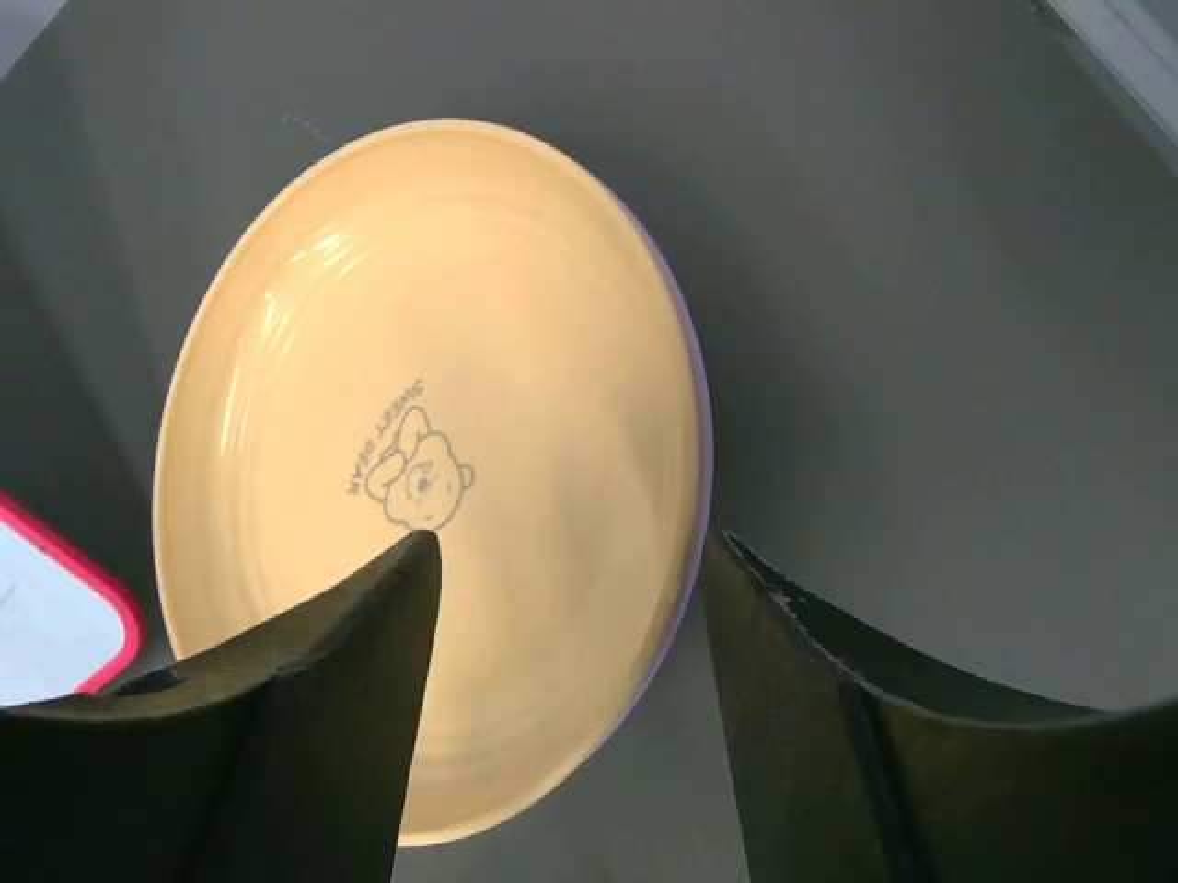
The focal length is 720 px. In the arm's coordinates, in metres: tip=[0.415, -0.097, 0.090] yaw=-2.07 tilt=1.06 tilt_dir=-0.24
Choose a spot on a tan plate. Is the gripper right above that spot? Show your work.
Tan plate: pixel (438, 341)
Spot straight below the gripper: (636, 545)
Offset right in the picture ≈ -0.067 m
Offset up in the picture ≈ 0.062 m
Picture right, in the arm's axes = (cos(yaw), sin(yaw)) = (cos(-2.07), sin(-2.07)) = (-0.479, -0.878)
Picture up, in the arm's axes = (-sin(yaw), cos(yaw)) = (0.878, -0.479)
Move = offset right · picture right + offset up · picture up = -0.067 · (-0.479, -0.878) + 0.062 · (0.878, -0.479) = (0.087, 0.029) m
Target = tip + move = (0.415, -0.097) + (0.087, 0.029) = (0.502, -0.068) m
Length of the move = √(0.087² + 0.029²) = 0.092 m
Lined up (within 0.02 m)? 0.092 ≥ 0.02, so no
